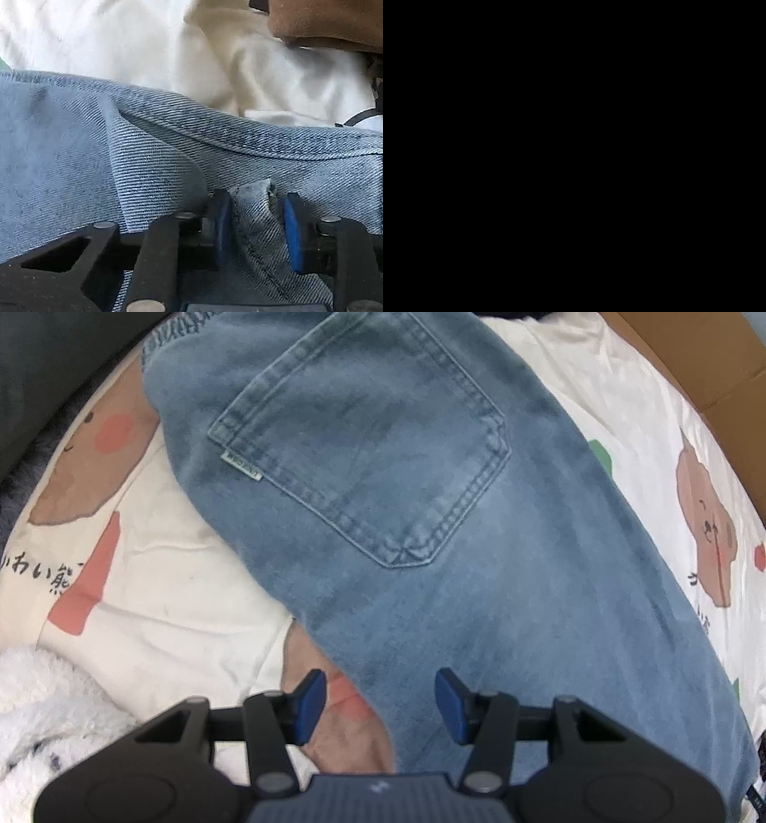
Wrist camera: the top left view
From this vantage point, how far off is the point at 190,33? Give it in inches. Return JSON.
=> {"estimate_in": 7.2}
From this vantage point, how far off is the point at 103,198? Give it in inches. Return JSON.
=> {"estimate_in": 5.7}
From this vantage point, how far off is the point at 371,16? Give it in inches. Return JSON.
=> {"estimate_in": 5.6}
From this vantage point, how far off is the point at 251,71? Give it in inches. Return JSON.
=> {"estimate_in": 7.2}
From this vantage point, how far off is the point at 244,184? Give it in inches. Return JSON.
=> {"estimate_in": 5.4}
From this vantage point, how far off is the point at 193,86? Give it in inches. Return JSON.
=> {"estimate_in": 6.9}
